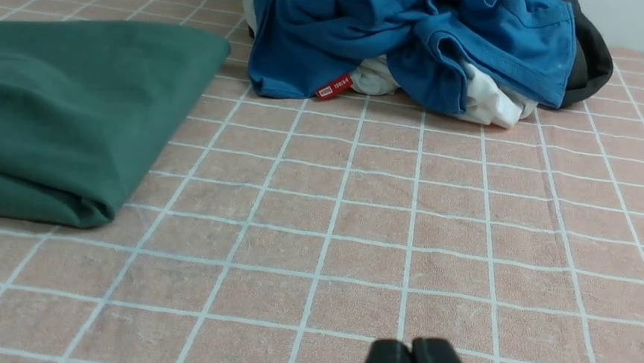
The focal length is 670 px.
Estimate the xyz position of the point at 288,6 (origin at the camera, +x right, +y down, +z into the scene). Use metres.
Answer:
(-0.025, -0.134, 0.530)

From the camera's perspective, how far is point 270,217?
0.401 metres

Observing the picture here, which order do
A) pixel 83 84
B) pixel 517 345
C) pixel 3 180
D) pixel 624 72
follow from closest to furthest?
pixel 517 345, pixel 3 180, pixel 83 84, pixel 624 72

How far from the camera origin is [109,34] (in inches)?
20.33

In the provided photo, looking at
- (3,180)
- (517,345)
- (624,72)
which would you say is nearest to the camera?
(517,345)

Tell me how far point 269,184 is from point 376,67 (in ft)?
0.540

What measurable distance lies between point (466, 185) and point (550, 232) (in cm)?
6.7

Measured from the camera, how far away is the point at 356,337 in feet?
1.045

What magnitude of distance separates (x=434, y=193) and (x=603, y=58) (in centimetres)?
24.2

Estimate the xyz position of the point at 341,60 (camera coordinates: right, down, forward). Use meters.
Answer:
(0.016, -0.095, 0.539)

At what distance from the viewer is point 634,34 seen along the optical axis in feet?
2.278

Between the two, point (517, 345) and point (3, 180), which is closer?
point (517, 345)

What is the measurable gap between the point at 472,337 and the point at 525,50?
27.1 cm

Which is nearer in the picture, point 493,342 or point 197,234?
point 493,342

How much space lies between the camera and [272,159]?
0.459 metres

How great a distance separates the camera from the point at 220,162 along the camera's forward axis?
1.482ft

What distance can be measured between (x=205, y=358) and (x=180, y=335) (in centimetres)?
1.9

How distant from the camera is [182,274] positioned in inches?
13.89

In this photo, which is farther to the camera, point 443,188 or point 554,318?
point 443,188

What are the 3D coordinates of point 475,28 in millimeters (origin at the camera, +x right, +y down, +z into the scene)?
(118, -117, 515)

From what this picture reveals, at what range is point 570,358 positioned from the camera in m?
0.311

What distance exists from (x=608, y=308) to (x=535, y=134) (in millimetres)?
201

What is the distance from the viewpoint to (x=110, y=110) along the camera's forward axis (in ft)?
1.400
